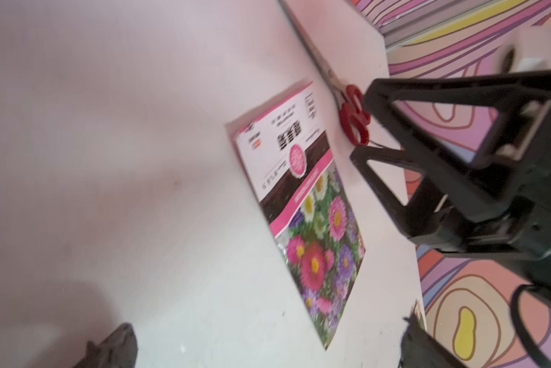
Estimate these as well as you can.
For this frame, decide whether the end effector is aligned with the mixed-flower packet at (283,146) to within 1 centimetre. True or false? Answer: False
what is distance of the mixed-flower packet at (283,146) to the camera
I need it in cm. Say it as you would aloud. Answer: Nineteen centimetres
